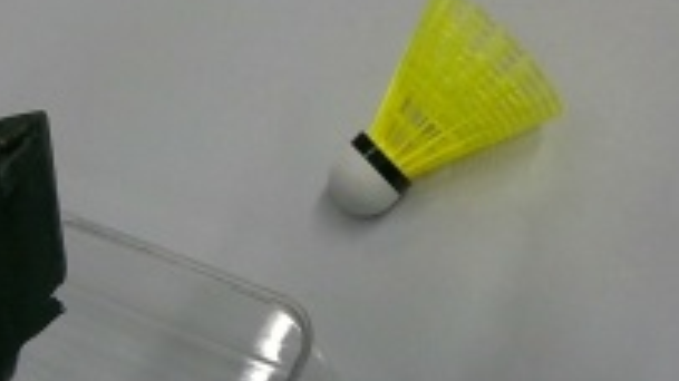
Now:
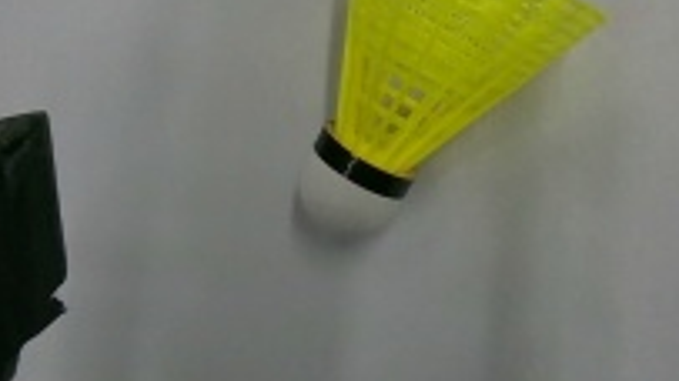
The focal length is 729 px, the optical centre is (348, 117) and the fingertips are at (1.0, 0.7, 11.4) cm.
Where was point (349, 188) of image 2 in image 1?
[370, 172]
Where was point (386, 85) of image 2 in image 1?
[416, 111]
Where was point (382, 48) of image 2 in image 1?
[421, 89]
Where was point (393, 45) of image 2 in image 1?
[428, 88]
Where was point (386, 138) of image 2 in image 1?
[406, 149]
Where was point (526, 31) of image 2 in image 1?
[515, 99]
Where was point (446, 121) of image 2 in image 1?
[449, 148]
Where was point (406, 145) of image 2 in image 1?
[419, 157]
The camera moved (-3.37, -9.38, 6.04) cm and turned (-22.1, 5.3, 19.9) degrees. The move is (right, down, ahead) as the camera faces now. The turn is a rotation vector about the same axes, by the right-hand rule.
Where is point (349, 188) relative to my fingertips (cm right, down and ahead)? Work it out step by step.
Match in image 1: (370, 172)
Lens distortion: small
With the camera's turn undone = (370, 172) rotated by (22.1, -5.3, -19.9) degrees = (270, -111)
Shift in y = -111 - 188 = -299 px
Pixels from centre = -111 - 117 = -228 px
Depth = (focal length × move down - pixels from centre × move ahead) / shift = (729 × (-9.38) - (-228) × 6.04) / (-299) = (-6838.02 - (-1377.12)) / (-299) = -5460.9 / (-299) = 18.3 cm
Right of the camera = (x - centre x) × depth / focal length = (349 - 348) × 18.3 / 729 = 0.0 cm
Down from the camera = (y - centre y) × depth / focal length = (188 - 117) × 18.3 / 729 = 1.8 cm
Offset = (right, down, depth) - fingertips = (0.0, 1.8, 18.3) - (1.0, 0.7, 11.4) = (-1.0, 1.1, 6.9) cm
Between the fingers? no
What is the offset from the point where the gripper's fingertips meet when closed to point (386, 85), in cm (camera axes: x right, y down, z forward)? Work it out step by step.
Match in image 1: (416, 111)
Lens distortion: small
With the camera's turn undone = (416, 111) rotated by (22.1, -5.3, -19.9) degrees = (294, -193)
Shift in y = -193 - 85 = -278 px
Pixels from centre = -193 - 117 = -310 px
Depth = (focal length × move down - pixels from centre × move ahead) / shift = (729 × (-9.38) - (-310) × 6.04) / (-278) = (-6838.02 - (-1872.4)) / (-278) = -4965.62 / (-278) = 17.9 cm
Right of the camera = (x - centre x) × depth / focal length = (386 - 348) × 17.9 / 729 = 0.9 cm
Down from the camera = (y - centre y) × depth / focal length = (85 - 117) × 17.9 / 729 = -0.8 cm
Offset = (right, down, depth) - fingertips = (0.9, -0.8, 17.9) - (1.0, 0.7, 11.4) = (-0.1, -1.5, 6.5) cm
Between the fingers? no
